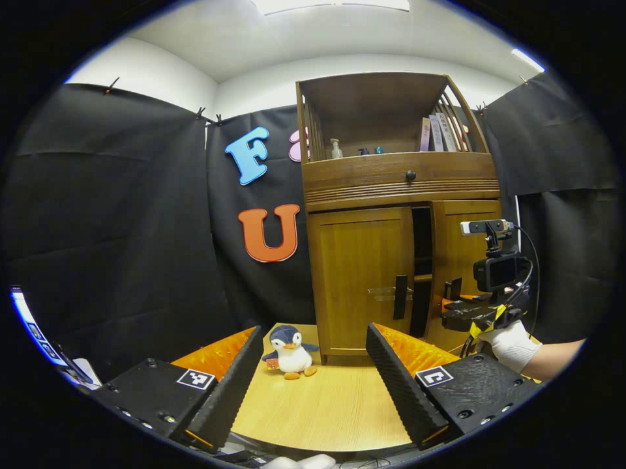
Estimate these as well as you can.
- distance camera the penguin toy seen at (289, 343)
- 0.522 m from the camera.
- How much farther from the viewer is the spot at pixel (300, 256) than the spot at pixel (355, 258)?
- 0.461 m.
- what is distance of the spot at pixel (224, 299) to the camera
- The depth is 0.944 m.
